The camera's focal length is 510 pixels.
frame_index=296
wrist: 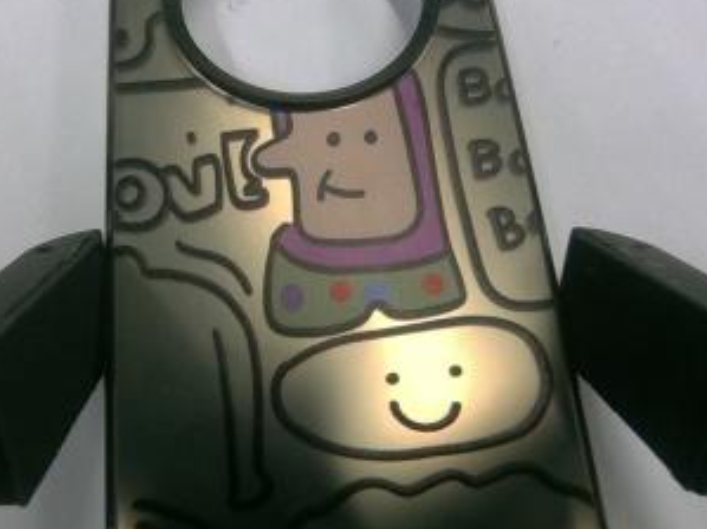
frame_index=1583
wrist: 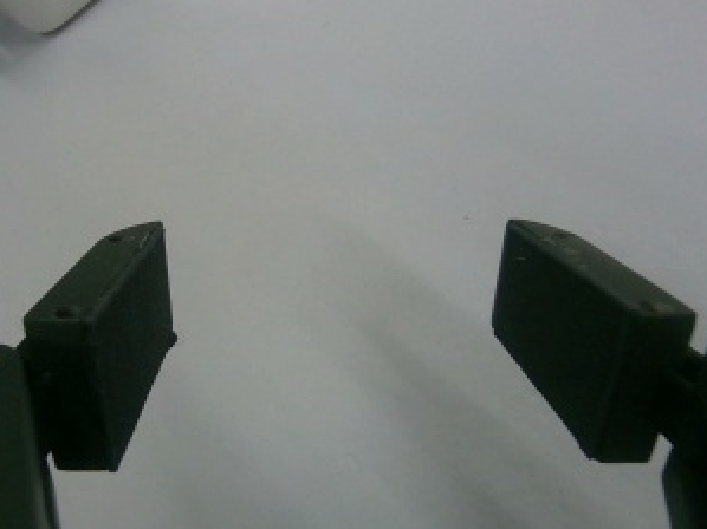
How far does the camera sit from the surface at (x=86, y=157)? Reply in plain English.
The distance between the lens and the surface at (x=86, y=157) is 248 millimeters.
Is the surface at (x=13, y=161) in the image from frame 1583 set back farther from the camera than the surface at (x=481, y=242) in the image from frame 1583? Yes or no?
yes
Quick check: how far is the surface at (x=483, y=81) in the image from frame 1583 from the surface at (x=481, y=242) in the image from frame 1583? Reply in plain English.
From the surface at (x=483, y=81) in the image from frame 1583 to the surface at (x=481, y=242) in the image from frame 1583 it is 76 millimeters.
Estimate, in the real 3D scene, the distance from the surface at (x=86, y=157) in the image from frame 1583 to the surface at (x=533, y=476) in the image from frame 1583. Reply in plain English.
In the real scene, the surface at (x=86, y=157) in the image from frame 1583 and the surface at (x=533, y=476) in the image from frame 1583 are separated by 239 millimeters, point to point.
